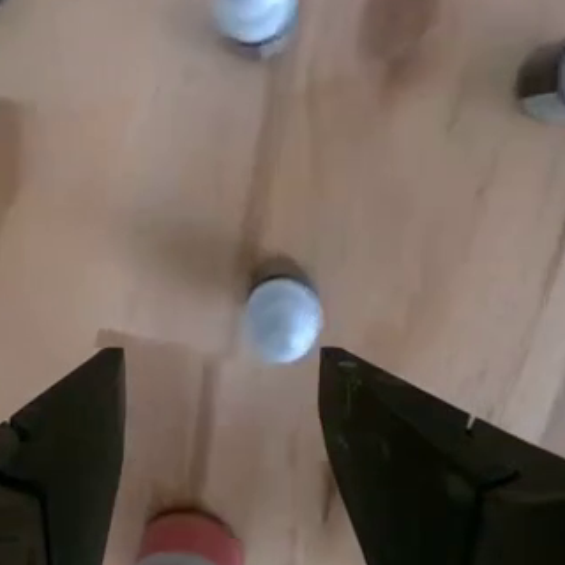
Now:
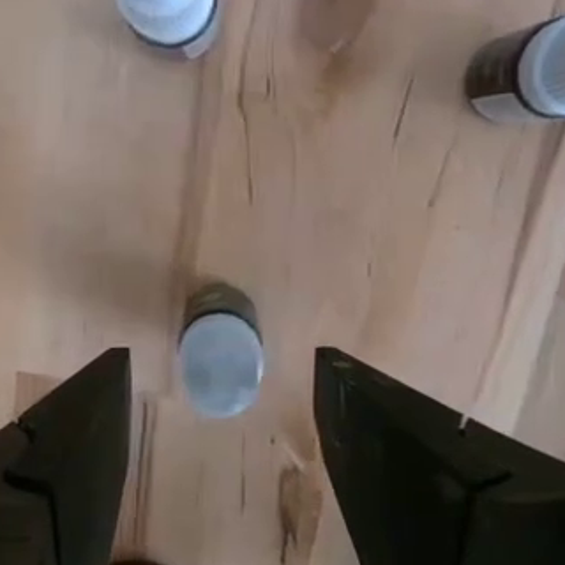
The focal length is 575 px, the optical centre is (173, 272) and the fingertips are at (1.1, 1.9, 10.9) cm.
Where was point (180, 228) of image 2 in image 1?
[249, 206]
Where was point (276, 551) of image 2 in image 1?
[320, 507]
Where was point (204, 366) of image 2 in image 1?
[265, 328]
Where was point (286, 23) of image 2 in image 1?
[354, 29]
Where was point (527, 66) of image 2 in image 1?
out of view
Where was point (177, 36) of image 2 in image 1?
[257, 36]
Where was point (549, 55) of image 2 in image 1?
out of view
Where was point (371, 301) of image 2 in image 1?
[420, 279]
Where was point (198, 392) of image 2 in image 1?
[259, 351]
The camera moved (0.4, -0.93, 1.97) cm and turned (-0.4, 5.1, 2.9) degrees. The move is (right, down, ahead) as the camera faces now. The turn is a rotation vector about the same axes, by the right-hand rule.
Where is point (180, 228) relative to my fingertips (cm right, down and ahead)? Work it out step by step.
In image 1: (249, 206)
Lens distortion: small
Without the rotation = (249, 206) rotated by (0.4, -5.1, -2.9) degrees = (194, 200)
Disparity in y = 200 − 228 = -28 px
Pixels from centre = 200 − 272 = -72 px
Depth = (focal length × move down − pixels from centre × move ahead) / disparity = (575 × (-0.93) − (-72) × 1.97) / (-28) = (-534.75 − (-141.84)) / (-28) = -392.91 / (-28) = 14.0 cm
Right of the camera = (x − centre x) × depth / focal length = (180 − 173) × 14.0 / 575 = 0.2 cm
Down from the camera = (y − centre y) × depth / focal length = (228 − 272) × 14.0 / 575 = -1.1 cm
Offset = (right, down, depth) − fingertips = (0.2, -1.1, 14.0) − (1.1, 1.9, 10.9) = (-0.9, -3.0, 3.1) cm
If I closed now, would that point be between the fingertips? no
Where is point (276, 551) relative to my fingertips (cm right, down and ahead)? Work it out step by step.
In image 1: (320, 507)
Lens distortion: small
Without the rotation = (320, 507) rotated by (0.4, -5.1, -2.9) degrees = (277, 492)
Disparity in y = 492 − 551 = -59 px
Pixels from centre = 492 − 272 = 220 px
Depth = (focal length × move down − pixels from centre × move ahead) / disparity = (575 × (-0.93) − 220 × 1.97) / (-59) = (-534.75 − 433.4) / (-59) = -968.15 / (-59) = 16.4 cm
Right of the camera = (x − centre x) × depth / focal length = (276 − 173) × 16.4 / 575 = 2.9 cm
Down from the camera = (y − centre y) × depth / focal length = (551 − 272) × 16.4 / 575 = 8.0 cm
Offset = (right, down, depth) − fingertips = (2.9, 8.0, 16.4) − (1.1, 1.9, 10.9) = (1.8, 6.1, 5.5) cm
If I closed now, would that point be between the fingertips? no
